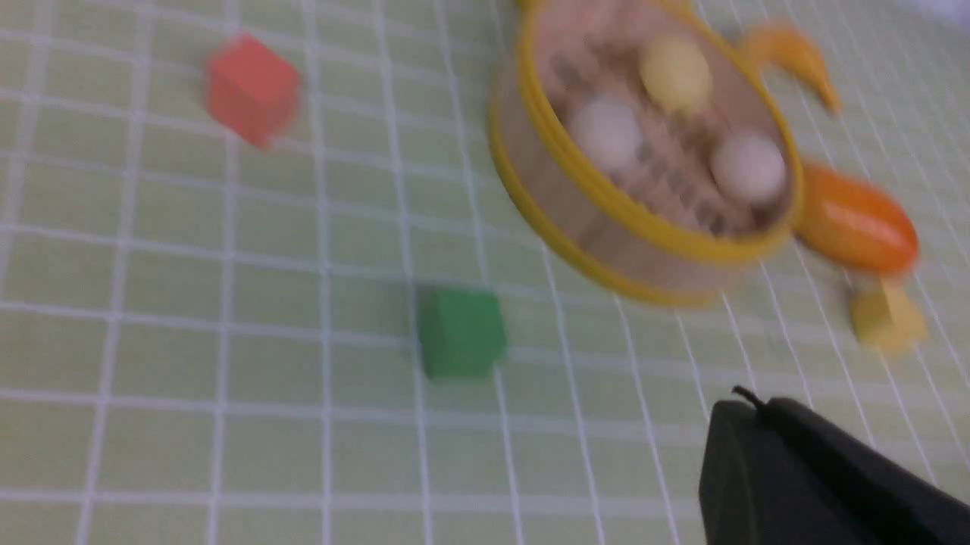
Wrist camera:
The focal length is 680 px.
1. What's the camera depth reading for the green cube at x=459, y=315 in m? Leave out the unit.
0.352
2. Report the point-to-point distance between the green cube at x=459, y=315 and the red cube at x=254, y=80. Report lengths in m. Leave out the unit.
0.167
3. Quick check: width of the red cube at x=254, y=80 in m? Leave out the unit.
0.053
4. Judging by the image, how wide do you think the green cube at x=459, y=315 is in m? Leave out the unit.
0.047
